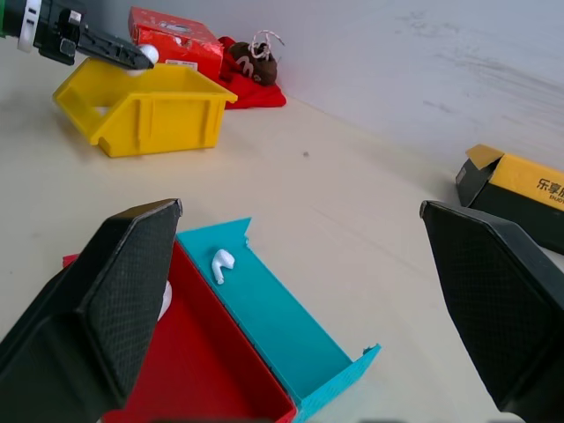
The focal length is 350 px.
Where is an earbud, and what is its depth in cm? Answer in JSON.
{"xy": [224, 259], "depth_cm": 28.2}
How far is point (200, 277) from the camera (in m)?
0.243
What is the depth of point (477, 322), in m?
0.074
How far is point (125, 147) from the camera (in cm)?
40.4
